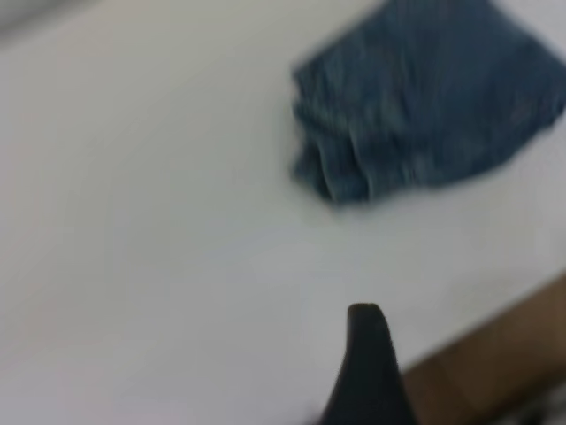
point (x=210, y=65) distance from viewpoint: 626 mm
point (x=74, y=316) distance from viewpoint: 531 mm
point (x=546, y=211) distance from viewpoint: 543 mm
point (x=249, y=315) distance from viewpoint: 522 mm
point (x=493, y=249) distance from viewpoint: 531 mm
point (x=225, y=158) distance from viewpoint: 578 mm
